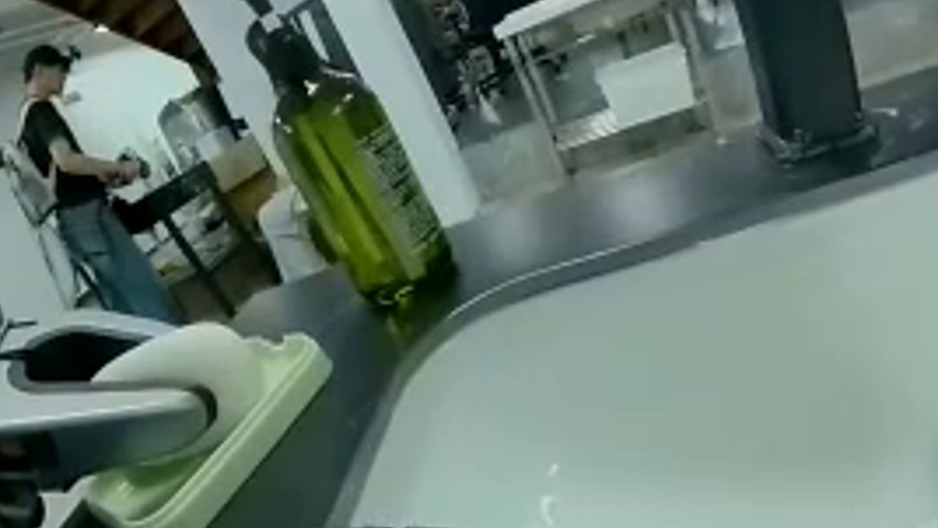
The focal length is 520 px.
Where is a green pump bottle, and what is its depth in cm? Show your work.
Location: (341, 152)
Opposite edges: (282, 157), (379, 108)
Size in pixels = sqrt((379 - 282)^2 + (157 - 108)^2) = 109 px
True size ≈ 5.6 cm
Distance = focal length * true size / size in pixels = 520 * 5.6 / 109 = 26.7 cm
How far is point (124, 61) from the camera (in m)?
4.751
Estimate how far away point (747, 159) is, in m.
0.246
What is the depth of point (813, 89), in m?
0.202
